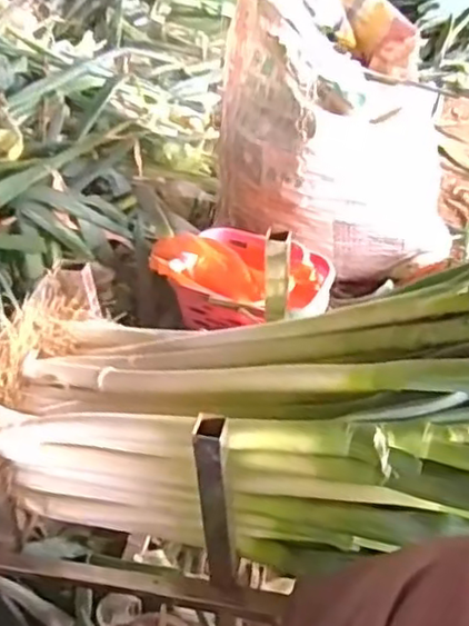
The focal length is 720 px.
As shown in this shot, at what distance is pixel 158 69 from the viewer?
7.689 feet

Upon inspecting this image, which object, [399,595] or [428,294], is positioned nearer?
[399,595]

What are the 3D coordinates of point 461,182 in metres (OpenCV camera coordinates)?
(0.571, -0.326, 1.787)

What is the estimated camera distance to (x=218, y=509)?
64.7 cm

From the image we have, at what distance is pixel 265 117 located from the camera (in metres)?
1.27

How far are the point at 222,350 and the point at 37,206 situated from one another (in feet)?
2.47

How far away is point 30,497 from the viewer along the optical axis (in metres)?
0.78

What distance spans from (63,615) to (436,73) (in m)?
1.96

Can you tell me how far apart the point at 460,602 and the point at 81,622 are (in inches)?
21.97

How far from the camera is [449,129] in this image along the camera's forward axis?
6.655 feet

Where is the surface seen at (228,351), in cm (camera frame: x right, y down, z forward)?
(-0.6, 4.2, 77.3)

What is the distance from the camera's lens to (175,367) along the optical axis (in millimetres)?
783

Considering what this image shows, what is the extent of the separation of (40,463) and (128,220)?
0.81m

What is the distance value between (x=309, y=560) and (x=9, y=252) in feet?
2.89

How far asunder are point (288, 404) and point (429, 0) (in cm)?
217.1

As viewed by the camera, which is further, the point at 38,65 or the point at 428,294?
the point at 38,65

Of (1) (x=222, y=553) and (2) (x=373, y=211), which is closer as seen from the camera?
(1) (x=222, y=553)

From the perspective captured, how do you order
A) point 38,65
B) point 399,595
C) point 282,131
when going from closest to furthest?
point 399,595 → point 282,131 → point 38,65

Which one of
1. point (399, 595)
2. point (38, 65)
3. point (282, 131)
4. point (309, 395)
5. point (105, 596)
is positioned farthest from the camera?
point (38, 65)

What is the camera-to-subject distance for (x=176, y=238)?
4.298 feet

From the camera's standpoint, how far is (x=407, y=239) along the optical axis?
1365mm

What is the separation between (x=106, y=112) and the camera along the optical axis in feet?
5.33

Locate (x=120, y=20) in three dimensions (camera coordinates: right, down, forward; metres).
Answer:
(-0.372, -0.969, 2.504)
